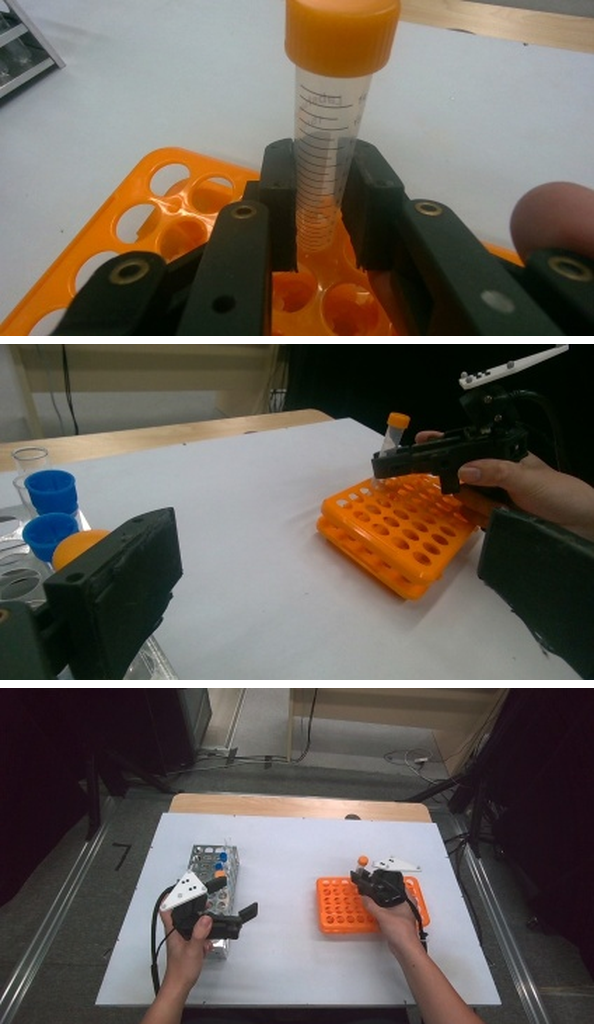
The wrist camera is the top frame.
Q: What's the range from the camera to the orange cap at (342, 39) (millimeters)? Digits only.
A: 54
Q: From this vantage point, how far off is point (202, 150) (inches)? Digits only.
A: 8.1
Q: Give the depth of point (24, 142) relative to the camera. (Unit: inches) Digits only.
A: 8.7
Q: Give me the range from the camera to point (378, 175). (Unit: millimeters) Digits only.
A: 79
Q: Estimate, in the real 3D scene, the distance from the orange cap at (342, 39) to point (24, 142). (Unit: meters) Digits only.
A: 0.265
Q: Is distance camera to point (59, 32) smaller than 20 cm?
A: No.
